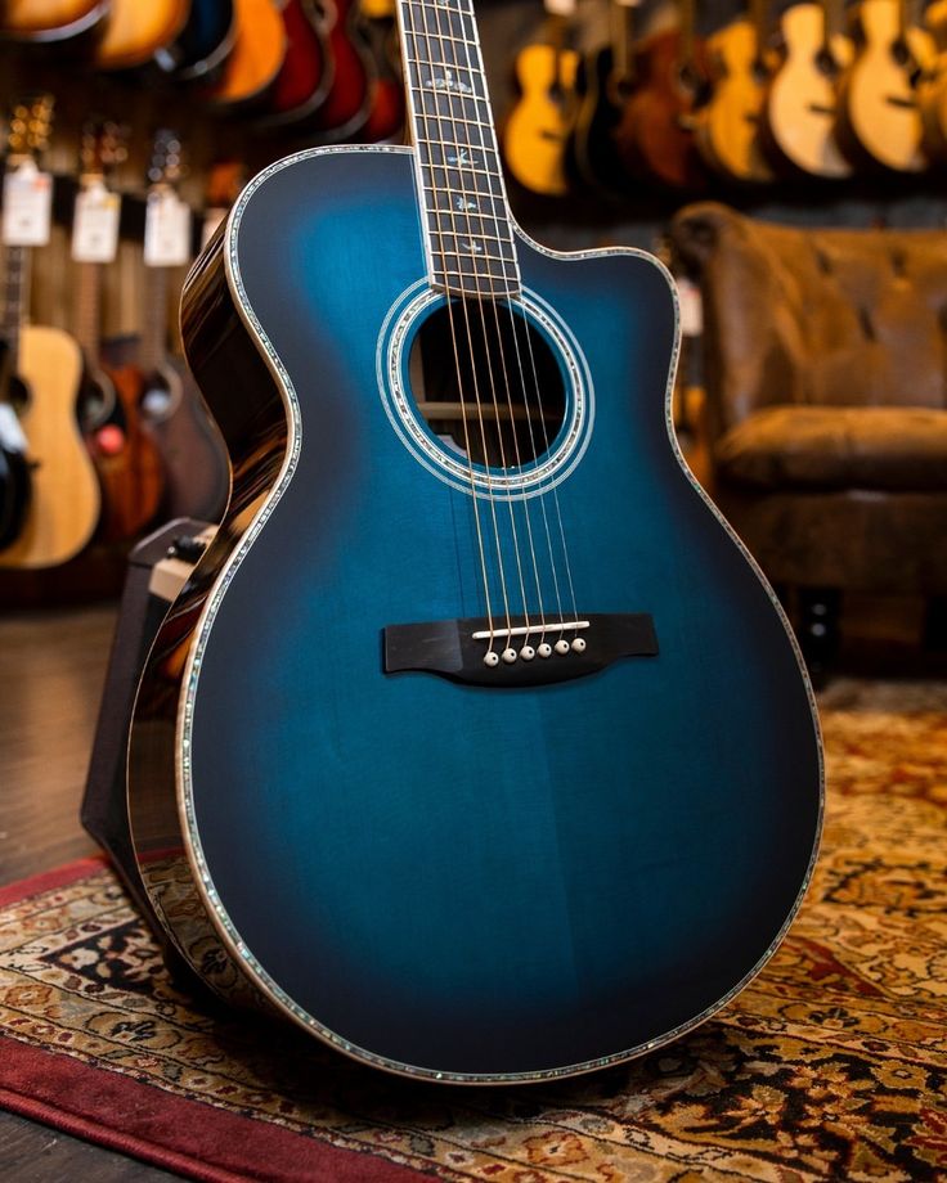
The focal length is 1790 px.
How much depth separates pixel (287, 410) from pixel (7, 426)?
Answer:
Pixel (7, 426) is 6.5 feet farther back.
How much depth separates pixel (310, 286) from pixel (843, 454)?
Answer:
Pixel (843, 454) is 3.7 feet farther back.
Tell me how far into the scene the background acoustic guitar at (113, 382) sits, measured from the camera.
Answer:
Around 13.6 feet.
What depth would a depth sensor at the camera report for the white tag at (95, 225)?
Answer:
It's about 13.1 feet away.
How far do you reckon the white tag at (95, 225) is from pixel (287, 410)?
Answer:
Looks like 7.7 feet.
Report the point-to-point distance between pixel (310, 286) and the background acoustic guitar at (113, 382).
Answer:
approx 7.8 feet
